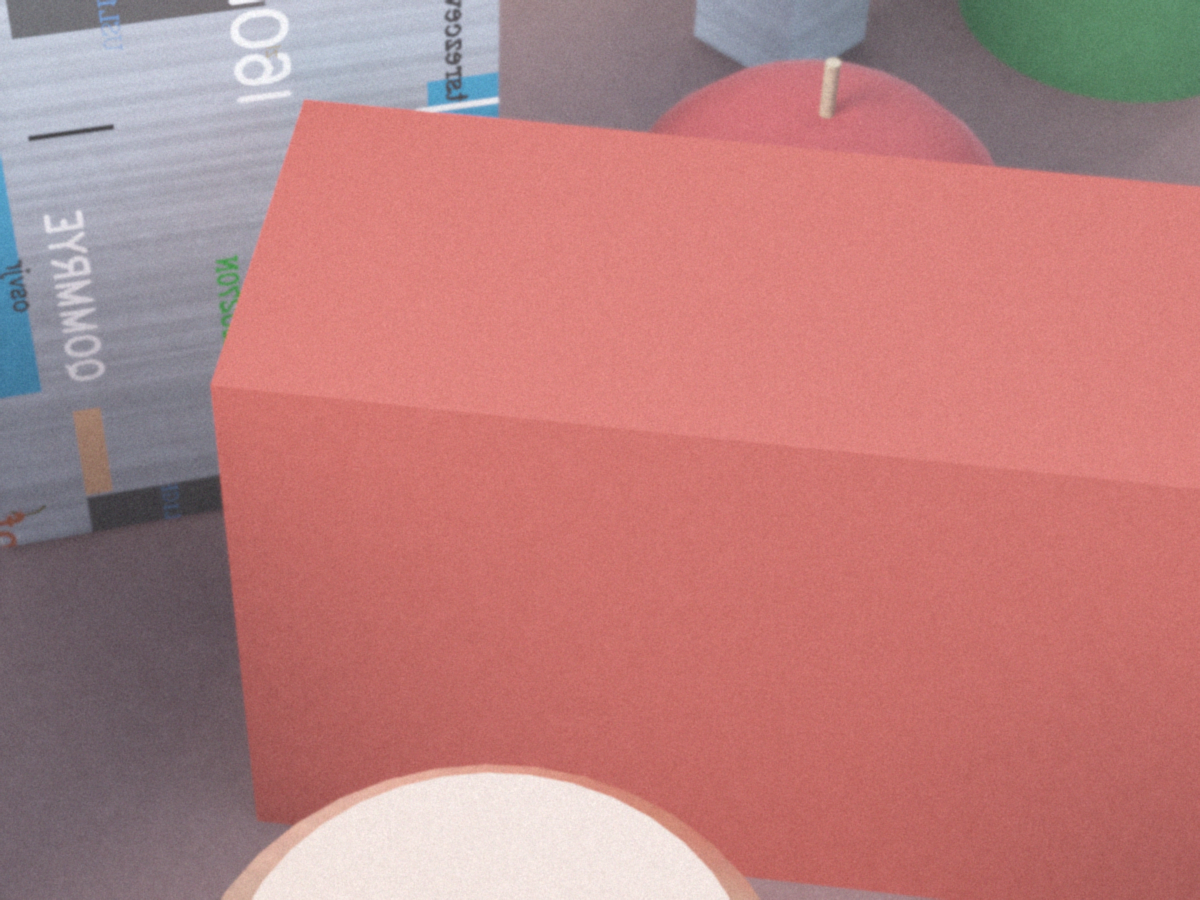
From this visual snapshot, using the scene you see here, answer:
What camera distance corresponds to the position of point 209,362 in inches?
15.84

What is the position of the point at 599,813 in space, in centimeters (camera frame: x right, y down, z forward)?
(0.0, 3.2, 22.0)

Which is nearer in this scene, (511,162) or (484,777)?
(484,777)

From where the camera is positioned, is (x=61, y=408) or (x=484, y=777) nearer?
(x=484, y=777)

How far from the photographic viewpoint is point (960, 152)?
0.406m

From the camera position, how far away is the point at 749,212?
34.4cm

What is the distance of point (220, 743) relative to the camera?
0.392 meters

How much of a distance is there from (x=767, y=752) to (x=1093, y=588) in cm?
5.7

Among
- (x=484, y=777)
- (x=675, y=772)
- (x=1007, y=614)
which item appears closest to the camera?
(x=484, y=777)

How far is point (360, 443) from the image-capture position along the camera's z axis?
0.320 metres

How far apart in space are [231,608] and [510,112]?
0.143 metres

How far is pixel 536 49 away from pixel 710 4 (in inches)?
1.50

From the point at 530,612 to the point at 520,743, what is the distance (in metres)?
0.029

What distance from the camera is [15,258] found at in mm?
377

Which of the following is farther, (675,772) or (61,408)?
(61,408)

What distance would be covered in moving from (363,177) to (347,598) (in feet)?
0.193

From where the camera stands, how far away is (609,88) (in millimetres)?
516

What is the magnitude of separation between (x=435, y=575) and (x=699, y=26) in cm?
22.2

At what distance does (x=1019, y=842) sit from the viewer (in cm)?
36.4

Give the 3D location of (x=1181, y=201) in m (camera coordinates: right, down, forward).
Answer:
(0.082, -0.035, 0.349)

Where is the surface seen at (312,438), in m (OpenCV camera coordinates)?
(-0.037, -0.001, 0.321)

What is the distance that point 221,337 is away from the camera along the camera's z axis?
0.399 m

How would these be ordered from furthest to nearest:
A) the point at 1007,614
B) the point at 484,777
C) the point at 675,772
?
the point at 675,772, the point at 1007,614, the point at 484,777
